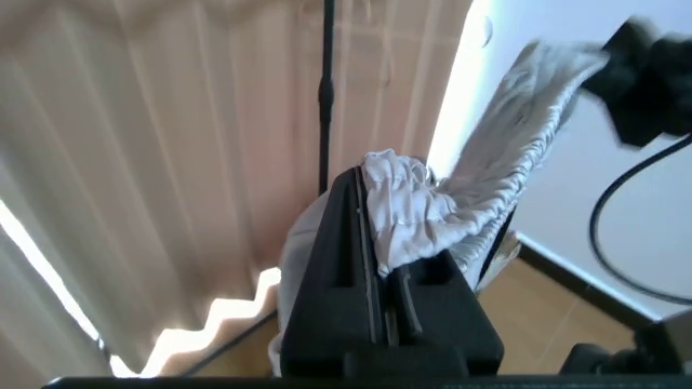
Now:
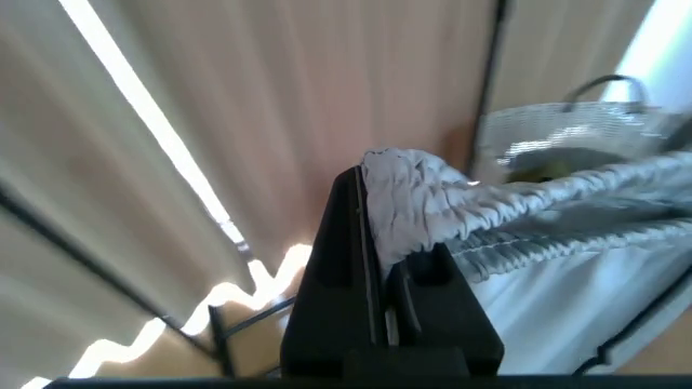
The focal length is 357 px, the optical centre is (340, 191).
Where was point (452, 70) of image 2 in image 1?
[301, 156]
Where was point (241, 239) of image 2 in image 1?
[97, 336]
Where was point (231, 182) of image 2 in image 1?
[90, 272]
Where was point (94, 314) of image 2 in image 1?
out of view
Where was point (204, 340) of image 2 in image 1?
out of view
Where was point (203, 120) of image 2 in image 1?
[60, 212]
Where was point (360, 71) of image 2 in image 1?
[221, 161]
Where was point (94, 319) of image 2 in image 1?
out of view
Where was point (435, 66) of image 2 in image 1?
[286, 154]
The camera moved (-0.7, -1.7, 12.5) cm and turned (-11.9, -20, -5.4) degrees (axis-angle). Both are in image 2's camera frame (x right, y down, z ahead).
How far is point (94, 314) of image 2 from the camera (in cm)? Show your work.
In image 1: out of view, so can't triangulate
Depth: about 88.1 cm
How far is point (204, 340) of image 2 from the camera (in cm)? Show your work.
In image 1: out of view, so can't triangulate
Depth: about 101.0 cm
